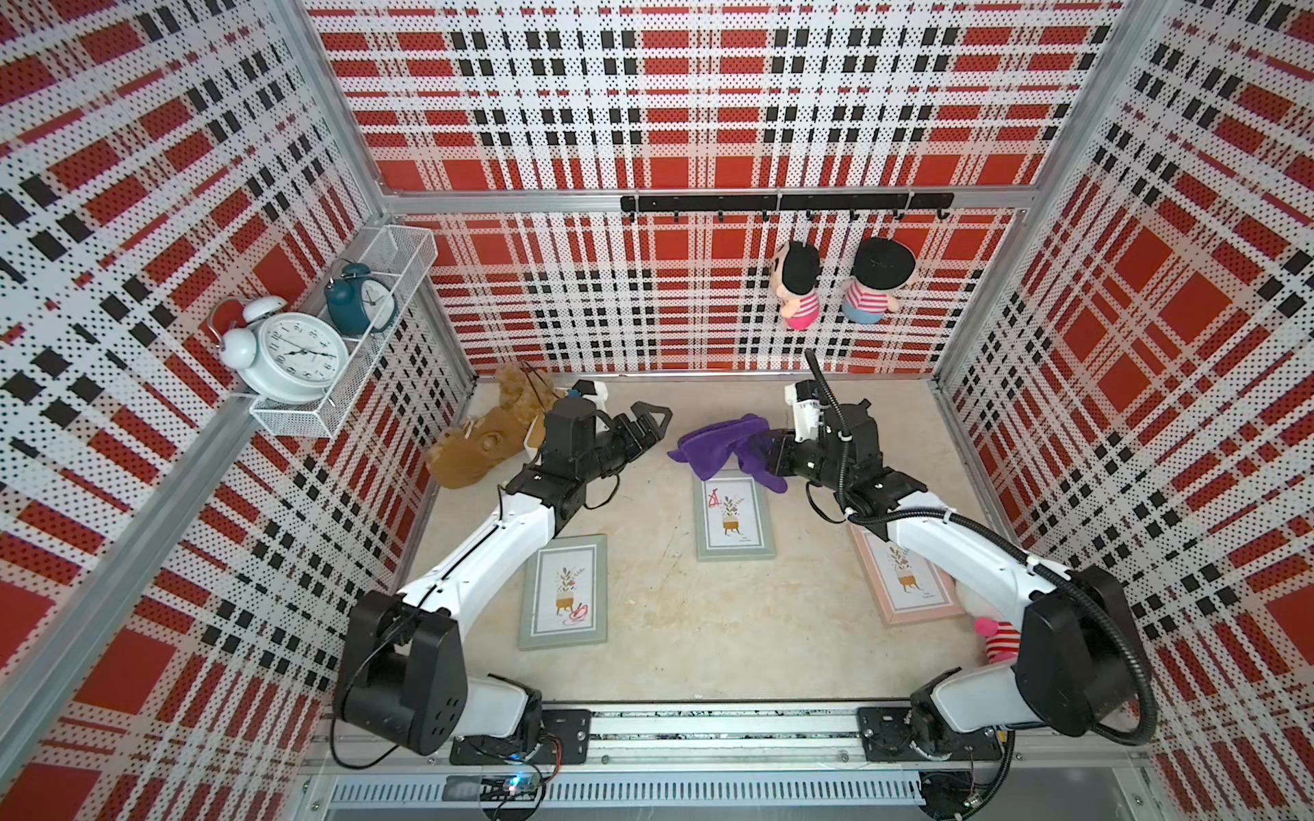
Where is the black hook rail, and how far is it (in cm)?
(944, 202), 90.3 cm
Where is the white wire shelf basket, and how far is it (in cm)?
(401, 255), 92.2 cm
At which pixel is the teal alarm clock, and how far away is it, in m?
(359, 302), 0.723 m
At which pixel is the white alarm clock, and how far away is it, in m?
(281, 356), 0.626 m
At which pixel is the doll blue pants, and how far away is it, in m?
(880, 267), 0.941 m
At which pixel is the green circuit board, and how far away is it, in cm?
(518, 787), 70.5 cm
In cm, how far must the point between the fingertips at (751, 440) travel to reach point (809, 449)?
12.8
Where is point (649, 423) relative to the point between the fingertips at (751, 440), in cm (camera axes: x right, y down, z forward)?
-16.3, -2.7, -10.3
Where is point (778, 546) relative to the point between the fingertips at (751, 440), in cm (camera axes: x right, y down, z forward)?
6.5, 20.5, 11.0
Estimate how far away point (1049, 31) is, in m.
0.74
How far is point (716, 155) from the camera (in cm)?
87.6
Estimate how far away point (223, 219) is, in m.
0.62
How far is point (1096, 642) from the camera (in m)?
0.46
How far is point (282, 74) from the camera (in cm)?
71.7
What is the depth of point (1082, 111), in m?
0.80
